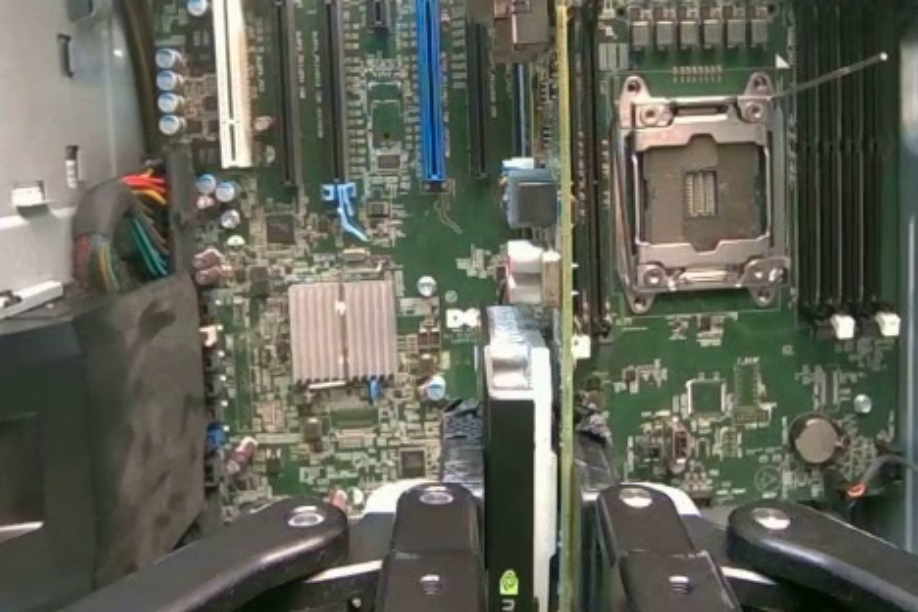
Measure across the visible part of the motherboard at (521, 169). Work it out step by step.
Physical span ≈ 30.3 cm
Opposite edges: (199, 193), (893, 143)
Span in the image = √((893 - 199)² + (193 - 143)²) = 696 px
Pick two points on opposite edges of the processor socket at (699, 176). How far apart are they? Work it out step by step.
Physical span ≈ 8.4 cm
Opposite edges: (697, 97), (703, 289)
Span in the image = √((703 - 697)² + (289 - 97)²) = 192 px
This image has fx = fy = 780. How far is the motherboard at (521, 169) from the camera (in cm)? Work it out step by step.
Depth = focal length · physical span / span in the image = 780 · 30.3 / 696 = 34.0 cm
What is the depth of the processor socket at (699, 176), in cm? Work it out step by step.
Depth = focal length · physical span / span in the image = 780 · 8.4 / 192 = 34.1 cm
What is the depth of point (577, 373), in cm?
34.3
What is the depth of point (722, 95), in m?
0.34
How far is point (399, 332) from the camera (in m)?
0.34
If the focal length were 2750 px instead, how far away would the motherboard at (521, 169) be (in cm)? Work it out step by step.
Depth = focal length · physical span / span in the image = 2750 · 30.3 / 696 = 119.7 cm
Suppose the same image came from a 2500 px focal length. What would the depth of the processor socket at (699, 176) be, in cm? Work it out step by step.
Depth = focal length · physical span / span in the image = 2500 · 8.4 / 192 = 109.4 cm
